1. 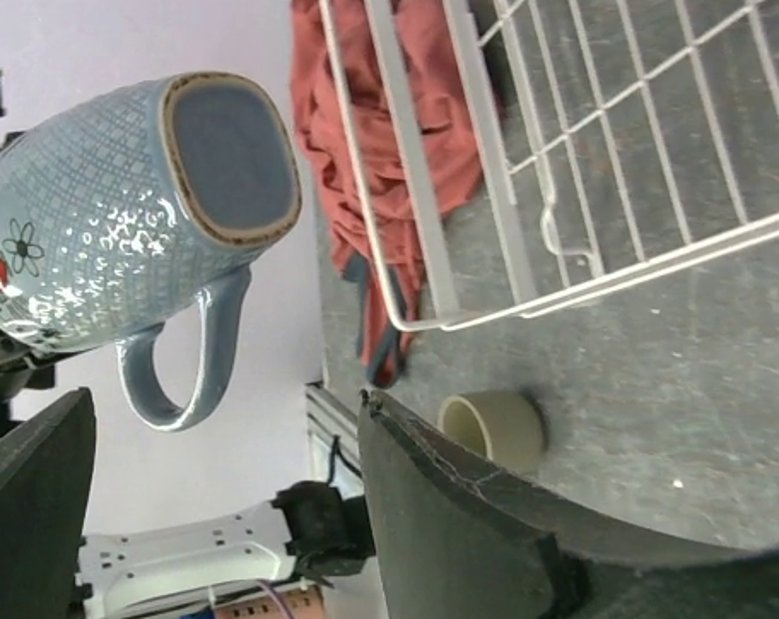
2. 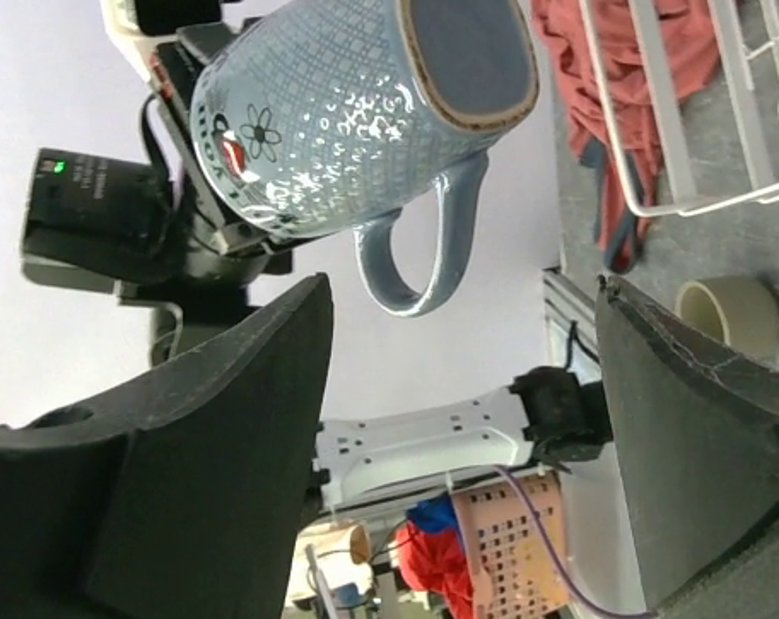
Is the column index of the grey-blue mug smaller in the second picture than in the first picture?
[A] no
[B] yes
A
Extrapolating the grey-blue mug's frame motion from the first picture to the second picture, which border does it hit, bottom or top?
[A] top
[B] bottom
A
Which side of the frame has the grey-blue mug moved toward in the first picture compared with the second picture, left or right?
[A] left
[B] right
A
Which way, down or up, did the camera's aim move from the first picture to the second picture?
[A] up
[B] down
B
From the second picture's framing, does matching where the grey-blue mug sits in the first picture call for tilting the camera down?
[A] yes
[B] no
B
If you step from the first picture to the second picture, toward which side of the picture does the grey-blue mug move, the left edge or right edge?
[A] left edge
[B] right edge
B
